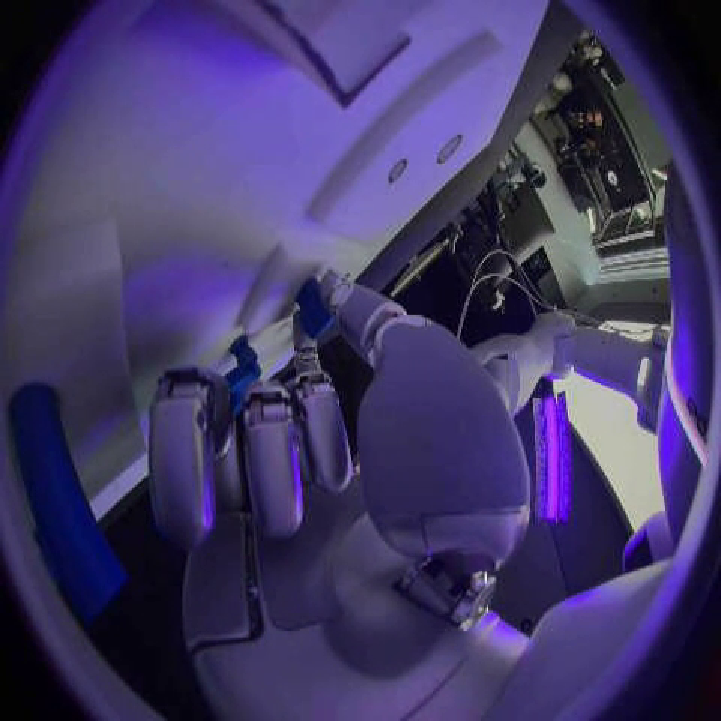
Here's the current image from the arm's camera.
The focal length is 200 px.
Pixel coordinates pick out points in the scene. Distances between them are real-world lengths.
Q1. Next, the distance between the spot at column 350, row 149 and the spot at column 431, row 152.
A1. Looks like 6 cm.

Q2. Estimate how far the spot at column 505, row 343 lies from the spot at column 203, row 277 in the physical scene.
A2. I'd say 35 cm.

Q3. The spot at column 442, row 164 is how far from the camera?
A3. 11 cm or so.

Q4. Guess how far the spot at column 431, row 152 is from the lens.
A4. I'd say 9 cm.

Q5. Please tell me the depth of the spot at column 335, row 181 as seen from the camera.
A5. The spot at column 335, row 181 sits about 7 cm away.

